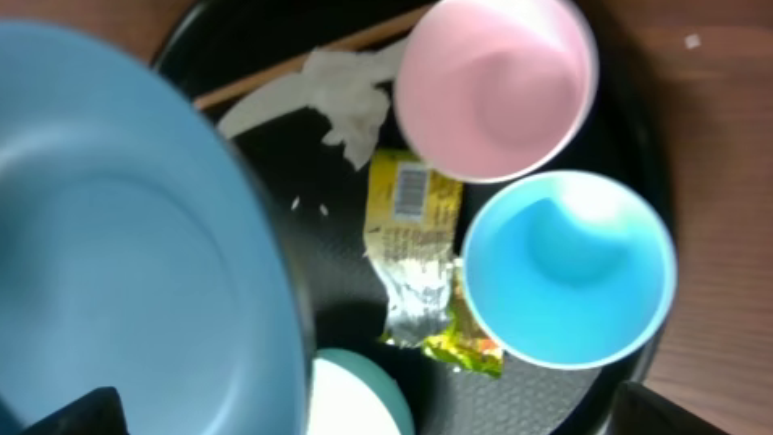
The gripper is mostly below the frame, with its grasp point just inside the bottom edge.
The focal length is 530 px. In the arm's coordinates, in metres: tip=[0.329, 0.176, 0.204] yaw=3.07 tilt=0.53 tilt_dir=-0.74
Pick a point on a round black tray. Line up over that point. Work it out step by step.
Round black tray: at (510, 430)
Spot straight below the gripper: (520, 270)
Gap right in the picture ≈ -0.006 m
Gap up in the picture ≈ -0.100 m
Picture right, in the arm's axes = (cos(yaw), sin(yaw)) = (cos(3.07), sin(3.07)) = (-0.997, 0.072)
Picture up, in the arm's axes = (-sin(yaw), cos(yaw)) = (-0.072, -0.997)
Move = gap right × picture right + gap up × picture up = -0.006 × (-0.997, 0.072) + (-0.100) × (-0.072, -0.997) = (0.013, 0.099) m
Target = tip + move = (0.329, 0.176) + (0.013, 0.099) = (0.342, 0.275) m
Length of the move = √(0.013² + 0.099²) = 0.100 m
Lined up to begin with (within 0.02 m)? 0.100 ≥ 0.02, so no
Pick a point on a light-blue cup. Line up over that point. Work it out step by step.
Light-blue cup: at (568, 249)
Spot straight below the gripper: (520, 270)
Gap right in the picture ≈ 0.020 m
Gap up in the picture ≈ 0.008 m
Picture right, in the arm's axes = (cos(yaw), sin(yaw)) = (cos(3.07), sin(3.07)) = (-0.997, 0.072)
Picture up, in the arm's axes = (-sin(yaw), cos(yaw)) = (-0.072, -0.997)
Move = gap right × picture right + gap up × picture up = 0.020 × (-0.997, 0.072) + 0.008 × (-0.072, -0.997) = (-0.021, -0.007) m
Target = tip + move = (0.329, 0.176) + (-0.021, -0.007) = (0.308, 0.169) m
Length of the move = √((-0.021)² + (-0.007)²) = 0.022 m
Lined up to begin with (within 0.02 m)? 0.022 ≥ 0.02, so no
